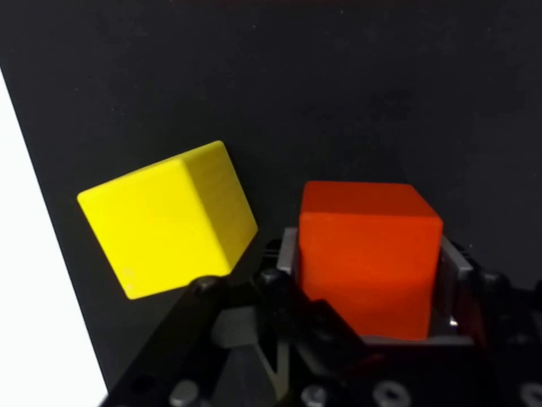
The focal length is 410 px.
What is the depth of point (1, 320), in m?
0.269
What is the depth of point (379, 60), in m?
0.184
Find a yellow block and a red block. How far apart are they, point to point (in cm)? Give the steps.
Yellow block: at (167, 213), depth ≈ 16.5 cm
Red block: at (371, 225), depth ≈ 14.8 cm
Gap across the image ≈ 7.8 cm
Depth gap = 16.5 - 14.8 = 1.7 cm
Distance = √(gap across the image² + depth gap²) = √(7.8² + 1.7²) = 8.0 cm
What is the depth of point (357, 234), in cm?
14.9
